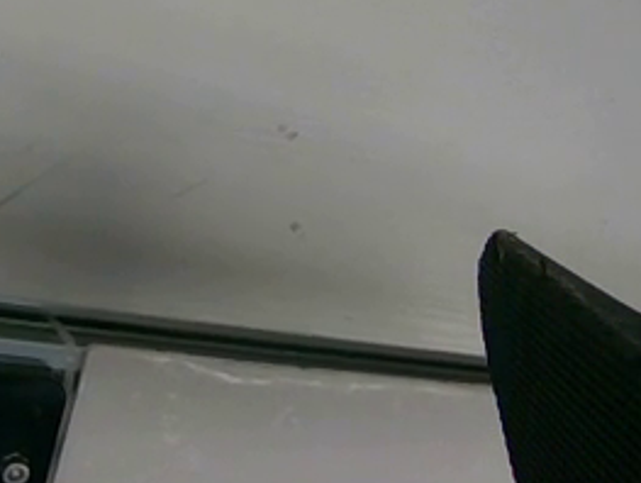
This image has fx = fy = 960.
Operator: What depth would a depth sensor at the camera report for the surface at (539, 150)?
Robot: Estimated at 16.8 in.
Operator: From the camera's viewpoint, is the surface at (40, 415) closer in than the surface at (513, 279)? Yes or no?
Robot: no
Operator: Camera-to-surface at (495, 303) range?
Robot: 5.5 in.
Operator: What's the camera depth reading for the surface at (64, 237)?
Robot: It's 13.8 in away.
